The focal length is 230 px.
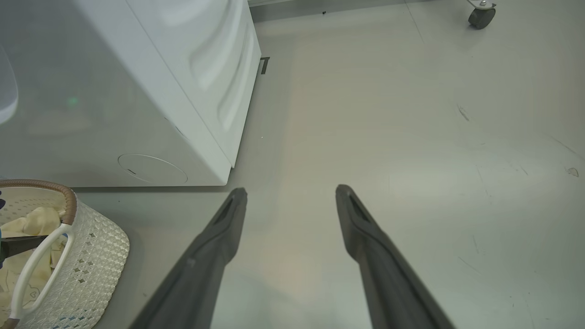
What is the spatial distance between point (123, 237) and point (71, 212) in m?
0.111

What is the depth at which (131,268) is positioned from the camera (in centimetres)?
36.7

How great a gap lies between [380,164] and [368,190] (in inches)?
2.23

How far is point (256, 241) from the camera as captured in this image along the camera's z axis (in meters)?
0.358

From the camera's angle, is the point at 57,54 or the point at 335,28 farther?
the point at 335,28

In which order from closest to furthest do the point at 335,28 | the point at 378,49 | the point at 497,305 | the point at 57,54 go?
the point at 57,54, the point at 497,305, the point at 378,49, the point at 335,28

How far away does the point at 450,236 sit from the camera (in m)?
0.321

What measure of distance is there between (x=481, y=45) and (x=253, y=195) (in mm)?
629

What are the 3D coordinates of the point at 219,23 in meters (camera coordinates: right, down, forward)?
(-0.124, -0.234, 0.377)

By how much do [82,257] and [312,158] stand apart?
38.1 centimetres

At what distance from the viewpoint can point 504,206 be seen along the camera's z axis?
1.078 feet

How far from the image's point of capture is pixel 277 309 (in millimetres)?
301

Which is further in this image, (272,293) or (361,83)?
(361,83)

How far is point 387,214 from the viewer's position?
0.346 m

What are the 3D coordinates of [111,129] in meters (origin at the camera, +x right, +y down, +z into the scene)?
(-0.233, -0.039, 0.279)

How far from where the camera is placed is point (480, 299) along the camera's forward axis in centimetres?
27.5

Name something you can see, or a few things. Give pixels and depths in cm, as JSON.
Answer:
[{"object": "caster", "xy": [478, 16], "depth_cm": 51.9}, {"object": "washing machine", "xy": [114, 114], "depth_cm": 25.5}, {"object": "basket", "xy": [96, 255], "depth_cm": 31.0}]

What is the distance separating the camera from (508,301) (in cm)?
26.8
